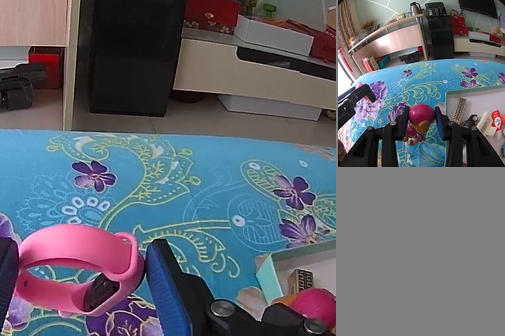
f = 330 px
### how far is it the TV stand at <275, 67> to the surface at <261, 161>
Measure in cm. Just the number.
114.7

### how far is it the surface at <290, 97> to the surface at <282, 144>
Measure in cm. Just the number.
121.2

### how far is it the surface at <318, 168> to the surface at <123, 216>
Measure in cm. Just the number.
30.6

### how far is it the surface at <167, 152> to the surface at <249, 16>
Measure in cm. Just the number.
144.9

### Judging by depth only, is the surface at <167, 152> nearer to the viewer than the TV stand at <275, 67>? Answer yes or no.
Yes.

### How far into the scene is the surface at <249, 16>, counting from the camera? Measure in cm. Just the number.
154.1

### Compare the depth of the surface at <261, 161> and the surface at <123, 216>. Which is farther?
surface at <261, 161>

